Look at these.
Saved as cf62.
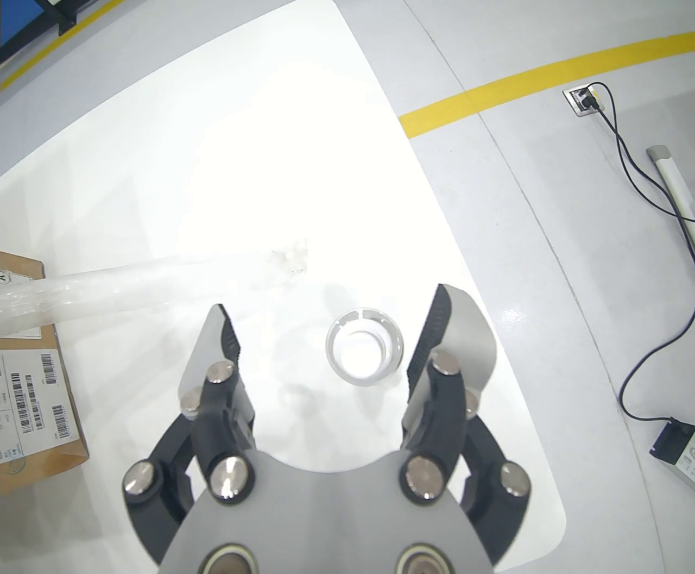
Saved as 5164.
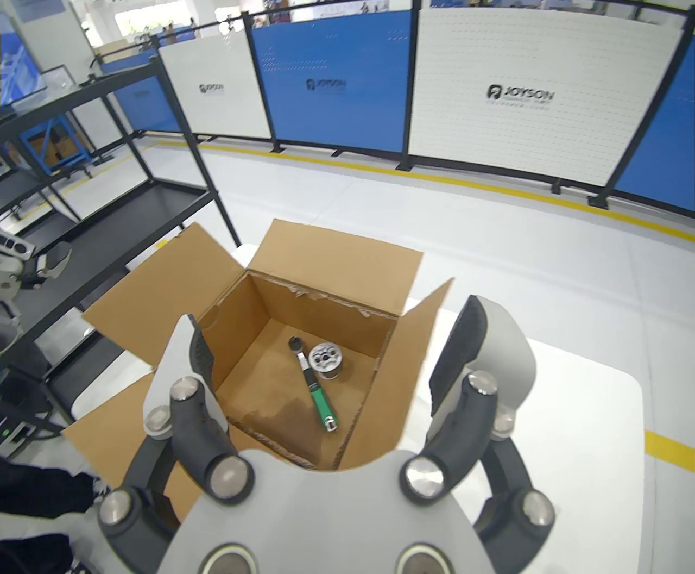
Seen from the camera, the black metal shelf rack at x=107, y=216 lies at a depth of 80.4 centimeters.
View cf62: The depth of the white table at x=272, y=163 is 25.6 centimeters.
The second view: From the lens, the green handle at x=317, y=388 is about 47.3 centimeters away.
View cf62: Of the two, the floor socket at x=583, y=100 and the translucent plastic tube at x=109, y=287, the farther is the floor socket.
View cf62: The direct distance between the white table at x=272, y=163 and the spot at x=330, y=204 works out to 7.5 centimeters.
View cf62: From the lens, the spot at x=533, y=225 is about 80.1 centimeters away.
